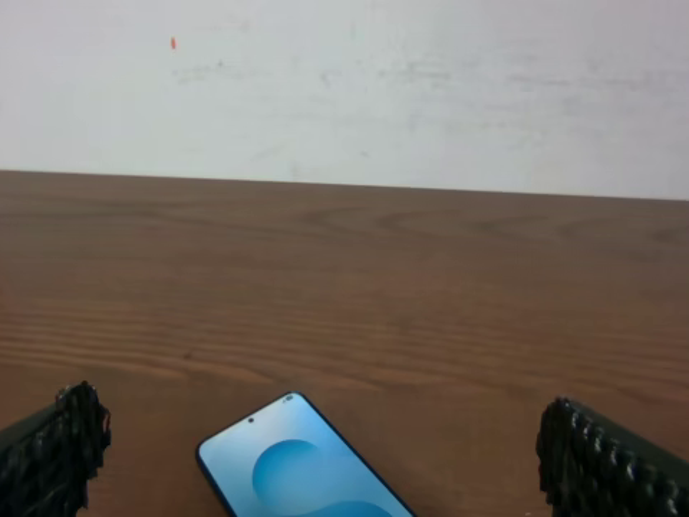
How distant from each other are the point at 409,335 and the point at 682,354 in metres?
0.21

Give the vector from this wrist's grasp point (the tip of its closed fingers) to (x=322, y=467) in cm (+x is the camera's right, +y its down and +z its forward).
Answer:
(-0.7, 8.1, 15.9)

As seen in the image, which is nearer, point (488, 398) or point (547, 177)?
point (488, 398)

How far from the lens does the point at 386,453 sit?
0.28m

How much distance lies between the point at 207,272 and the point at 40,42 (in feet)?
1.19

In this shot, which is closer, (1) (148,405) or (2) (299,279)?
(1) (148,405)

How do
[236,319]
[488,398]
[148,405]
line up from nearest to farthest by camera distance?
1. [148,405]
2. [488,398]
3. [236,319]

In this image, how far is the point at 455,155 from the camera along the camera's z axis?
596 mm

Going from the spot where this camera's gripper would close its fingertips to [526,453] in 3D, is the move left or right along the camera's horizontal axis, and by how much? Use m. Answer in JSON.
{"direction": "right", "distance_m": 0.114}

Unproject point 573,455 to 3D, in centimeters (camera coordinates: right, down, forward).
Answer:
(4.2, 3.7, 8.8)

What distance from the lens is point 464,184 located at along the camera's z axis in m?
0.62

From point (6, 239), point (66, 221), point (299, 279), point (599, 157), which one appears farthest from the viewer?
point (599, 157)

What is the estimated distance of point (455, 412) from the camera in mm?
306

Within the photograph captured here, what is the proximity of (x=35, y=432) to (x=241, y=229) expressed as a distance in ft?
1.42

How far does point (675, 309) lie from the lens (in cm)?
41.8

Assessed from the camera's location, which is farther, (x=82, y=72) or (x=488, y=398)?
(x=82, y=72)

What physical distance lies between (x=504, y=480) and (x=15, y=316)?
0.38 m

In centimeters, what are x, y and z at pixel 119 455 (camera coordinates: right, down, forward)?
(-13.0, 11.4, 26.2)

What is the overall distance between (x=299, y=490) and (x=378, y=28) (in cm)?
47.3

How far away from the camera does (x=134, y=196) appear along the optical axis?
1.831 feet

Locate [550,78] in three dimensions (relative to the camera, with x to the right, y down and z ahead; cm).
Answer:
(23.8, -20.9, 54.9)

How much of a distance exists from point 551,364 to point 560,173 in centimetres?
34.3

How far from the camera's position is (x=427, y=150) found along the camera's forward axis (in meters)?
0.59

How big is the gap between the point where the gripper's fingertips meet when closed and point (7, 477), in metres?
0.05

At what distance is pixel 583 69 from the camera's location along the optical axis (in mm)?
545

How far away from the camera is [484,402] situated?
315 mm

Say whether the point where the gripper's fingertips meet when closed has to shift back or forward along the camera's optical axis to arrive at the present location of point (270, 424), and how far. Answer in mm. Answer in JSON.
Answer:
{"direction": "forward", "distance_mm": 181}
